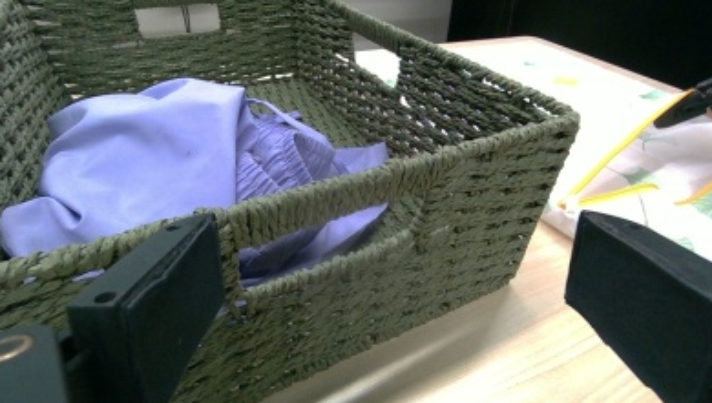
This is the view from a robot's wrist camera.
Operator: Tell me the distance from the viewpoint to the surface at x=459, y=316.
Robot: approximately 24.3 centimetres
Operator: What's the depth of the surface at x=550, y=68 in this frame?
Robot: approximately 61.4 centimetres
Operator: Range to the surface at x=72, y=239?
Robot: approximately 17.0 centimetres
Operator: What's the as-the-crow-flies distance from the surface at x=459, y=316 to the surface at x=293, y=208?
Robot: approximately 15.6 centimetres
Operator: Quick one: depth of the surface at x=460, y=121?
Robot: approximately 25.3 centimetres
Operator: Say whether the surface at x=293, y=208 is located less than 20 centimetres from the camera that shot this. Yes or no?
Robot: yes
